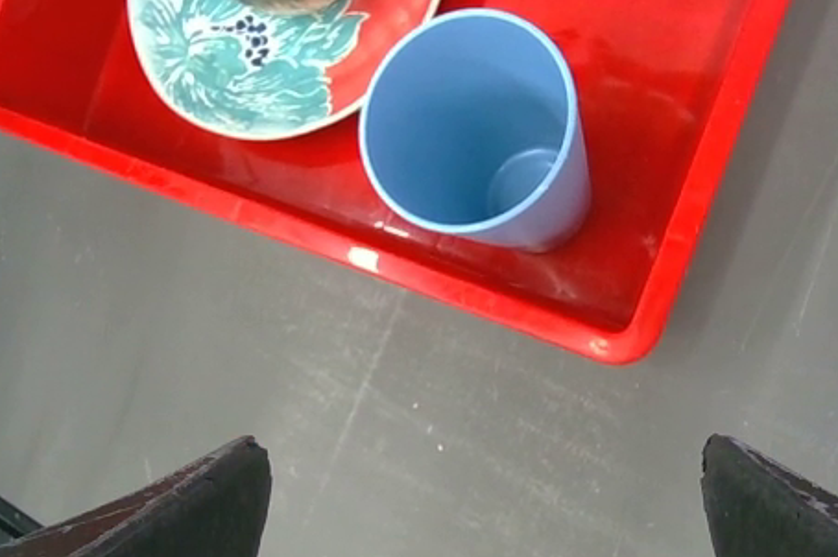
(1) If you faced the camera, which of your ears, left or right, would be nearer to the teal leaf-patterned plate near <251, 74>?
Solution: right
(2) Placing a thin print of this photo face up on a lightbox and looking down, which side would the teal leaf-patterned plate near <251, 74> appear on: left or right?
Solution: left
